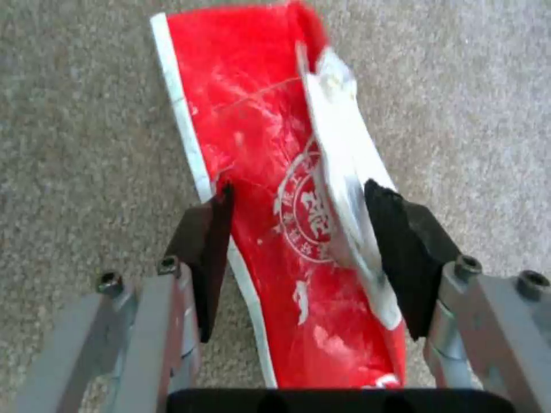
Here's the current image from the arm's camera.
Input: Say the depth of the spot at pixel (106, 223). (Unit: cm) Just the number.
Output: 11.8
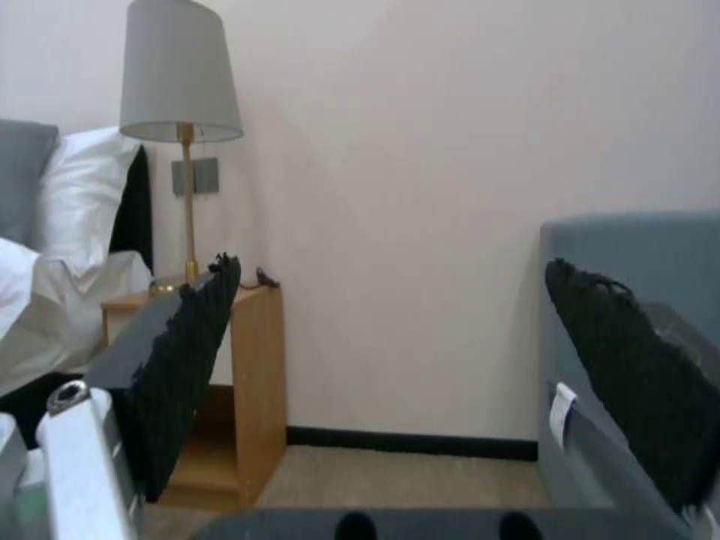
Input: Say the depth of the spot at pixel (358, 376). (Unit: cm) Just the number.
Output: 122.9
